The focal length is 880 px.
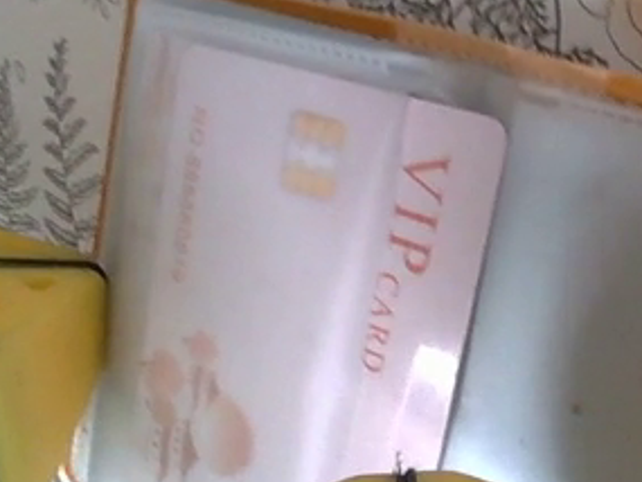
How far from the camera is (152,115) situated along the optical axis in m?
0.140

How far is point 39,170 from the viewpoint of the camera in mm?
196

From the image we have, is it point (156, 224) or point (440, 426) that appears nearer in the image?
point (440, 426)

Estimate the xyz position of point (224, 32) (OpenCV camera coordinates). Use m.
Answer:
(-0.014, -0.031, 0.129)

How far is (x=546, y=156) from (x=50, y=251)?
3.61 inches

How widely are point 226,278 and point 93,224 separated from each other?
0.205 feet

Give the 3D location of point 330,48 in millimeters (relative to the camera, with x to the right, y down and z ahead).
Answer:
(1, -26, 118)

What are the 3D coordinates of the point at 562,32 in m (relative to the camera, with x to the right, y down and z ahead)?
(0.034, -0.030, 0.122)

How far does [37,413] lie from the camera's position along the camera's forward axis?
5.21 inches

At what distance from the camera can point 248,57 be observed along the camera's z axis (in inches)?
4.97

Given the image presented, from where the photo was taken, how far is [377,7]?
0.461ft

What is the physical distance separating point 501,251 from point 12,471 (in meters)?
0.075

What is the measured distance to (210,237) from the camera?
135 mm

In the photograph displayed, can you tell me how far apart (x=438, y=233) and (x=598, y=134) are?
24 mm

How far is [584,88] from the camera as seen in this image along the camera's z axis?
0.098 meters

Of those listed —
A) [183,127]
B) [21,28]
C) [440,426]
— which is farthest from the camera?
[21,28]

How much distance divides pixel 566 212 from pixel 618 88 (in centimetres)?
1.5

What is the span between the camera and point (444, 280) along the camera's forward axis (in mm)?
110

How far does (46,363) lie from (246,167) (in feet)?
0.135

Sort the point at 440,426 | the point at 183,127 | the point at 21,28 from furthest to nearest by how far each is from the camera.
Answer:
the point at 21,28 → the point at 183,127 → the point at 440,426

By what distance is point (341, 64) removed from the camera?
0.382 feet

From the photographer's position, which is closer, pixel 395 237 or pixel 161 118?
pixel 395 237

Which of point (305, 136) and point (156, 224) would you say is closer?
point (305, 136)
